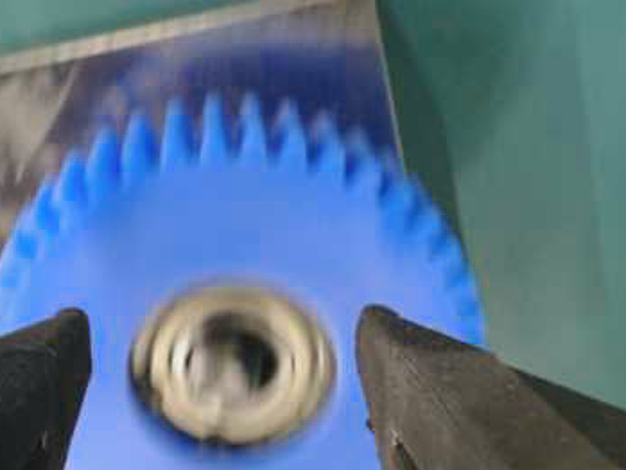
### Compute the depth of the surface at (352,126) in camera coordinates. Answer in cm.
~23.0 centimeters

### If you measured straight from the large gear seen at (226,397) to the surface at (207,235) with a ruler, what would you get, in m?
~0.030 meters

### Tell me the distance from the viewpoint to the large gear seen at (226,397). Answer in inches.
~7.9 inches

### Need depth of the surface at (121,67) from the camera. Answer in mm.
~227 millimeters

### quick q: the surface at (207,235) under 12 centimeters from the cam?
nope

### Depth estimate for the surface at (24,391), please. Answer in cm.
~12.2 centimeters

